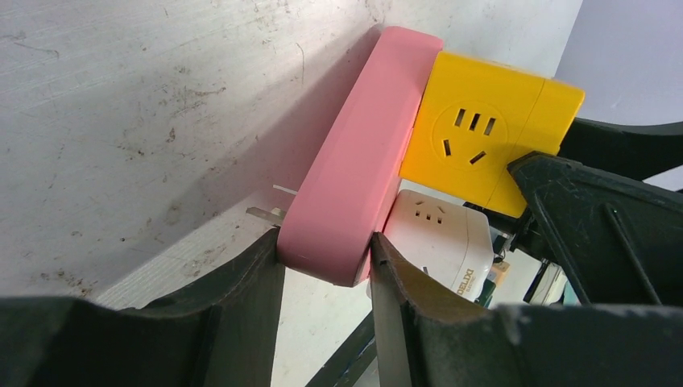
distance gripper fingertips→the yellow plug cube at x=483, y=130?
[A] 80 millimetres
[B] 150 millimetres
Answer: A
distance gripper fingertips→the pink socket block at x=355, y=170?
[A] 15 millimetres
[B] 7 millimetres
[C] 34 millimetres
[D] 3 millimetres
Answer: C
distance gripper fingertips→the white adapter at x=438, y=234?
[A] 67 millimetres
[B] 129 millimetres
Answer: A
